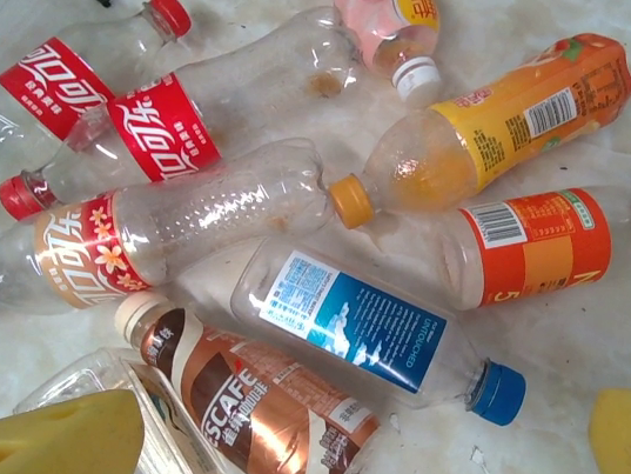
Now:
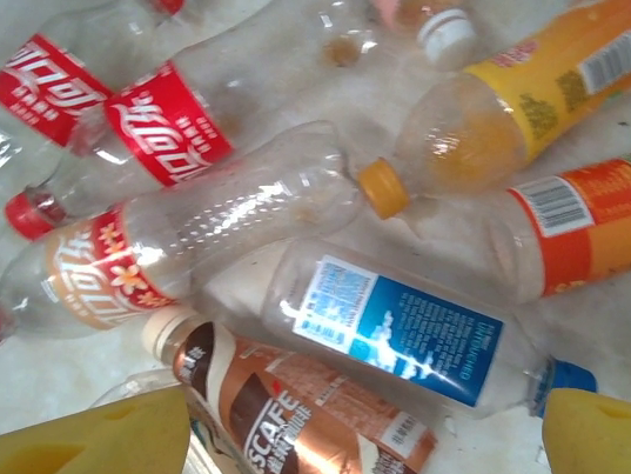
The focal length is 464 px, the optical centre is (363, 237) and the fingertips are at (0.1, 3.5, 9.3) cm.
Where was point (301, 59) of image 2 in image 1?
[289, 86]
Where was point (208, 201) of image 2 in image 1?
[194, 196]
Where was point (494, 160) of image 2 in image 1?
[448, 184]
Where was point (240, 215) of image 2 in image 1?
[220, 211]
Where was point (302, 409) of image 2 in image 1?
[260, 386]
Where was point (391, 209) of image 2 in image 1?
[357, 221]
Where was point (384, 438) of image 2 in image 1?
[333, 414]
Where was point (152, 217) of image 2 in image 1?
[140, 205]
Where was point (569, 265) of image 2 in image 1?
[505, 275]
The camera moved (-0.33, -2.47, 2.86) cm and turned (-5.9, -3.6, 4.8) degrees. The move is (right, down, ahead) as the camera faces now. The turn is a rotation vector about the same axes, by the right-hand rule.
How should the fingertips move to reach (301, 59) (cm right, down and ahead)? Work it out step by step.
Same point in image 1: (289, 86)
Lens distortion: small
Without the rotation = (289, 86) rotated by (5.9, 3.6, -4.8) degrees = (302, 39)
Shift in y = 39 - 59 = -20 px
Pixels from centre = 39 - 237 = -198 px
Depth = (focal length * move down - pixels from centre * move ahead) / shift = (464 * (-2.47) - (-198) * 2.86) / (-20) = (-1146.08 - (-566.28)) / (-20) = -579.8 / (-20) = 29.0 cm
Right of the camera = (x - centre x) * depth / focal length = (301 - 363) * 29.0 / 464 = -3.9 cm
Down from the camera = (y - centre y) * depth / focal length = (59 - 237) * 29.0 / 464 = -11.1 cm
Offset = (right, down, depth) - fingertips = (-3.9, -11.1, 29.0) - (0.1, 3.5, 9.3) = (-4.0, -14.6, 19.7) cm
Between the fingers? no
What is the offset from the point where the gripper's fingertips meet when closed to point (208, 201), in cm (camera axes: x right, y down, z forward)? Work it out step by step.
Same point in image 1: (194, 196)
Lens distortion: small
Without the rotation = (194, 196) rotated by (5.9, 3.6, -4.8) degrees = (220, 162)
Shift in y = 162 - 201 = -39 px
Pixels from centre = 162 - 237 = -75 px
Depth = (focal length * move down - pixels from centre * move ahead) / shift = (464 * (-2.47) - (-75) * 2.86) / (-39) = (-1146.08 - (-214.5)) / (-39) = -931.58 / (-39) = 23.9 cm
Right of the camera = (x - centre x) * depth / focal length = (208 - 363) * 23.9 / 464 = -8.0 cm
Down from the camera = (y - centre y) * depth / focal length = (201 - 237) * 23.9 / 464 = -1.9 cm
Offset = (right, down, depth) - fingertips = (-8.0, -1.9, 23.9) - (0.1, 3.5, 9.3) = (-8.1, -5.4, 14.6) cm
Between the fingers? no
